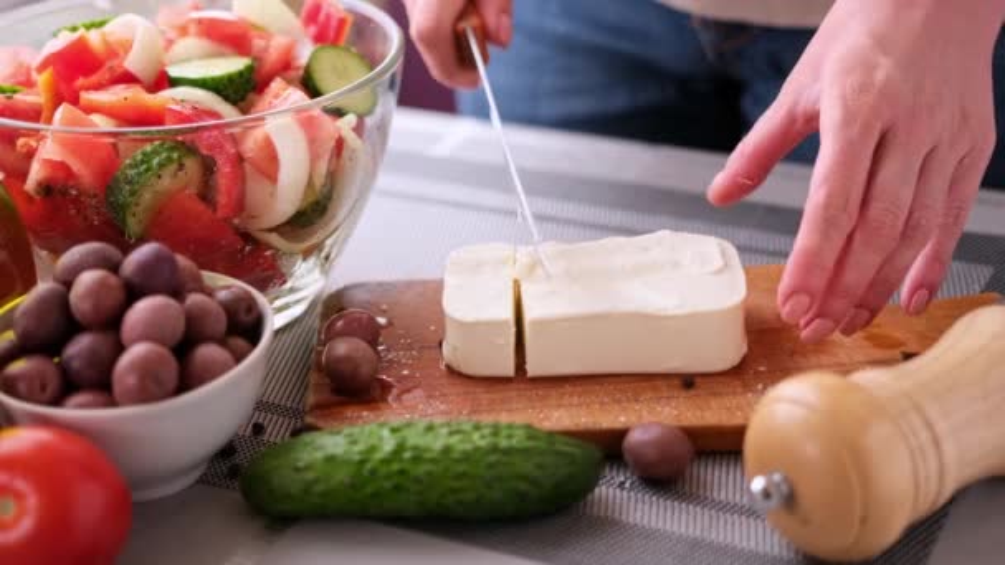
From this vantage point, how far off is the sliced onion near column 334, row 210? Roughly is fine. 714 millimeters.
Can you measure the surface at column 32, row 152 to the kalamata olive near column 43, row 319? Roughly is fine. 94 millimeters.
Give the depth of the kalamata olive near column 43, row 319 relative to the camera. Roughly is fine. 602 millimeters.
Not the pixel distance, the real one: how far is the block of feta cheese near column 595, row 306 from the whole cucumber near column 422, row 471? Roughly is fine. 107 millimeters.
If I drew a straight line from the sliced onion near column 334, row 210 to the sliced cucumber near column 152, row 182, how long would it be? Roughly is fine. 84 millimeters.
